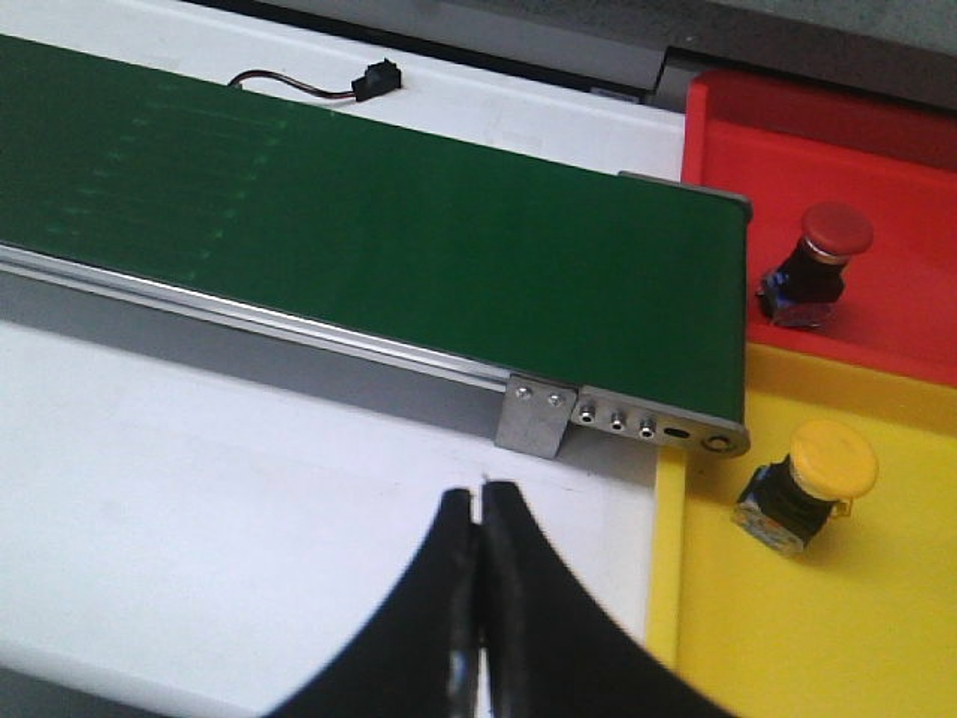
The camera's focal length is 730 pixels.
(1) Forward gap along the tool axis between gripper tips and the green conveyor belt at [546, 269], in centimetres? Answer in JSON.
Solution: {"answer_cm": 27.0}
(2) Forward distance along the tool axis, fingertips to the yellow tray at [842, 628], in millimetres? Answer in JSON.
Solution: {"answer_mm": 186}
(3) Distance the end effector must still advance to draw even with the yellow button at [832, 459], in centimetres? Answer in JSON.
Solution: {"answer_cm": 18.3}
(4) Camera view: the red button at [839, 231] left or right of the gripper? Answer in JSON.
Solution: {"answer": "right"}
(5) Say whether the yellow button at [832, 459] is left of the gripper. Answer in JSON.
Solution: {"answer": false}
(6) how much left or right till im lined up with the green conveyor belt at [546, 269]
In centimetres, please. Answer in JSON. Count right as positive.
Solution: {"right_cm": 3.2}
